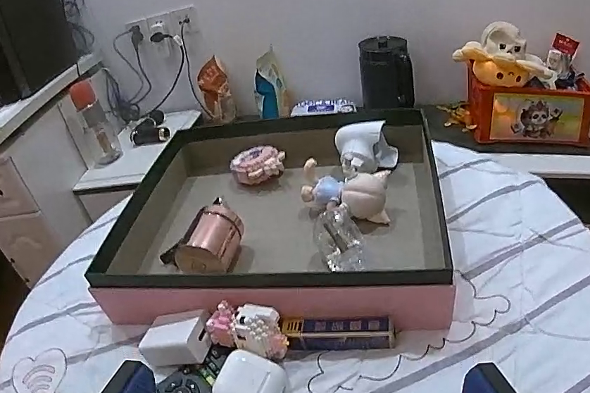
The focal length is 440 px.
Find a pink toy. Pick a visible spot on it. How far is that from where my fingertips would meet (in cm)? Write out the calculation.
Where the fingertips would meet: at (309, 372), depth ~ 12.9 cm
Pink toy: at (257, 165), depth ~ 44.3 cm
Ahead = object depth - fingertip depth = 44.3 - 12.9 = 31.4 cm
Right of the fingertips ~ -5.1 cm
Down from the fingertips ~ -12.7 cm
Straight-line distance = sqrt(ahead**2 + right**2 + down**2) = sqrt(31.4**2 + (-5.1)**2 + (-12.7)**2) = 34.3 cm
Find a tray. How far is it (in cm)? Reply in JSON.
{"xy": [398, 257], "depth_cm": 35.4}
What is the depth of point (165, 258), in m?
0.390
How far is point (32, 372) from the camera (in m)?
0.320
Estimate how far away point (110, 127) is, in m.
1.147
